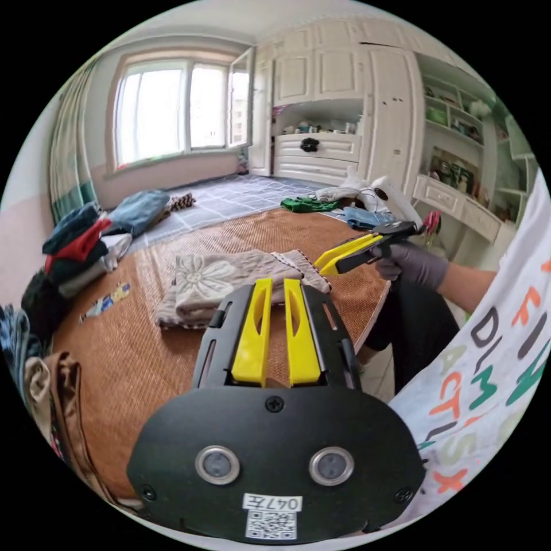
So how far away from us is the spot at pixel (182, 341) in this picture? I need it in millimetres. About 326 millimetres.
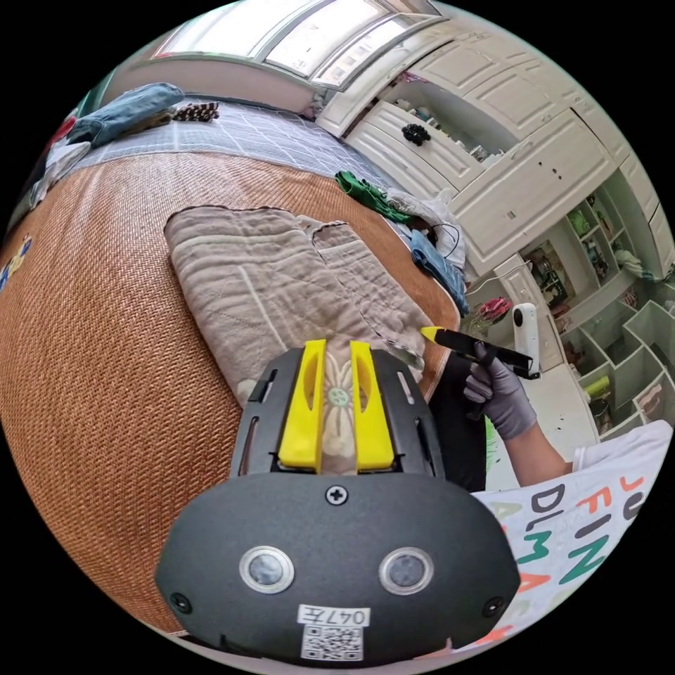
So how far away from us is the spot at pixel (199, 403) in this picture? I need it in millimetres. About 167 millimetres.
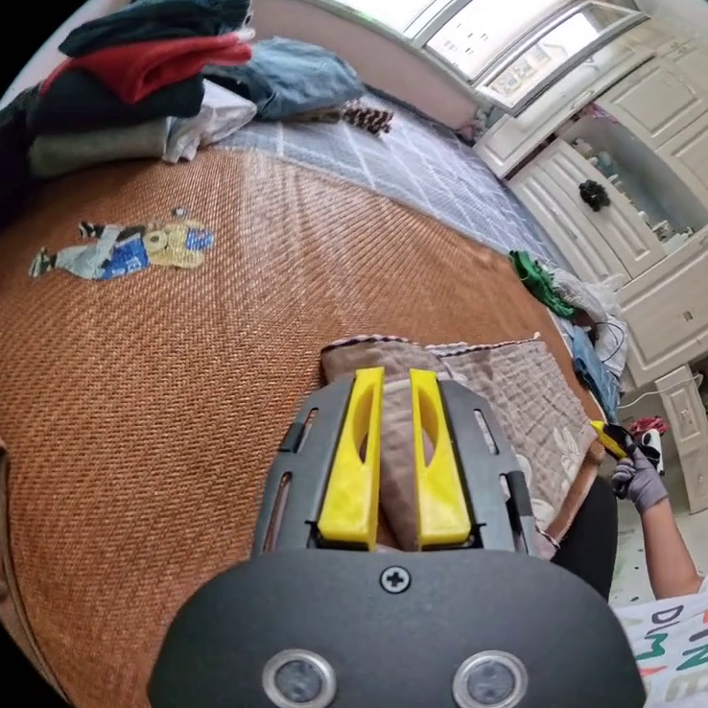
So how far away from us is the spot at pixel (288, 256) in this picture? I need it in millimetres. About 401 millimetres.
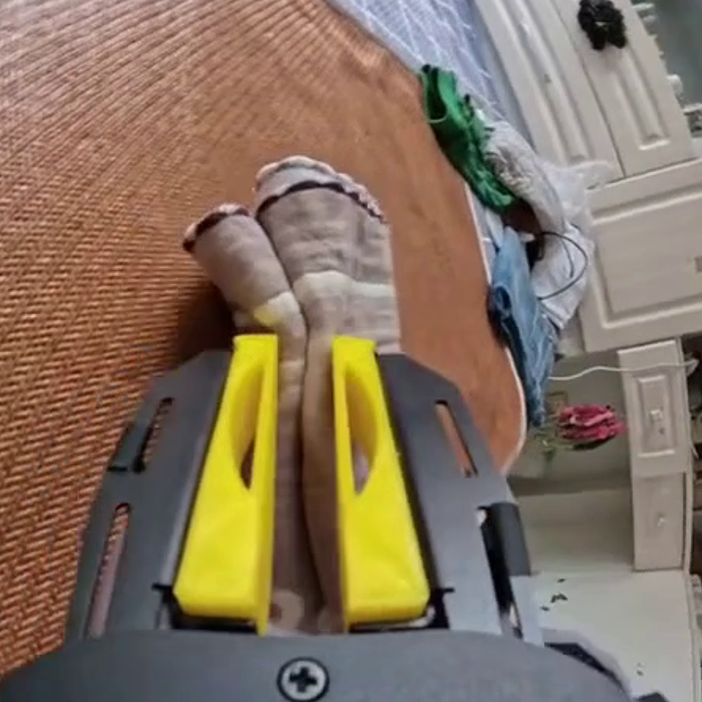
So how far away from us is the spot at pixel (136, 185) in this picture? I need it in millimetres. About 274 millimetres.
